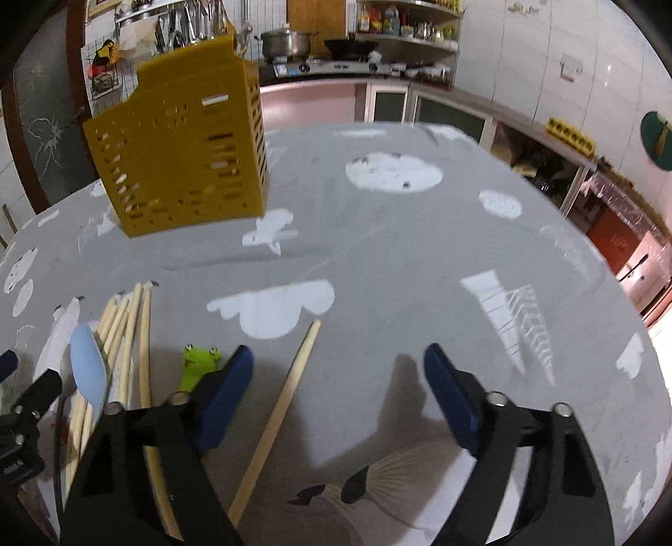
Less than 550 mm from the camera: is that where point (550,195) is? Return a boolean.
False
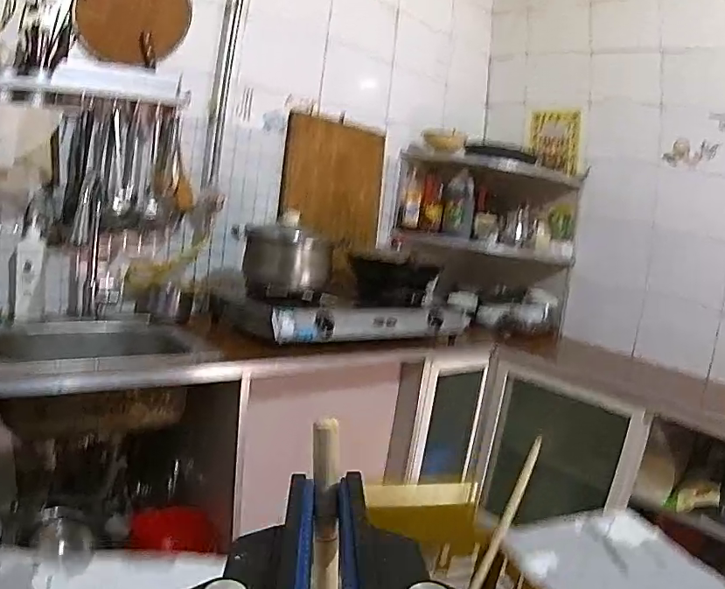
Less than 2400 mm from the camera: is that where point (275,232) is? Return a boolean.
True
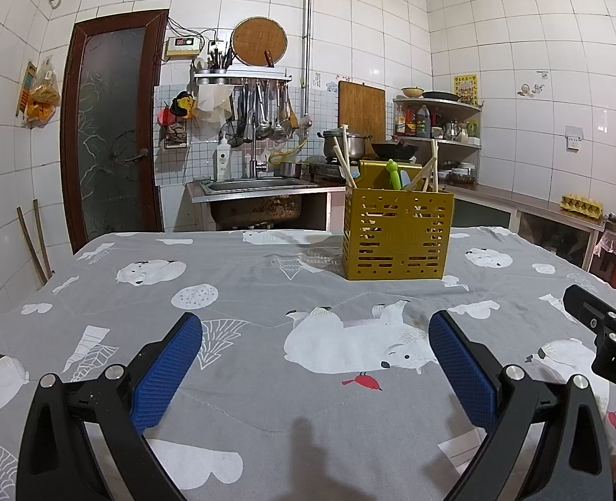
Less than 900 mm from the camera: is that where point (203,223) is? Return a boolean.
False
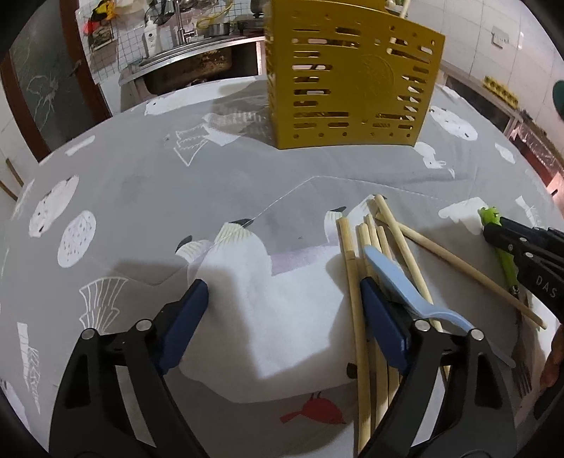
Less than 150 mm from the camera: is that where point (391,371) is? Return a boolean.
True
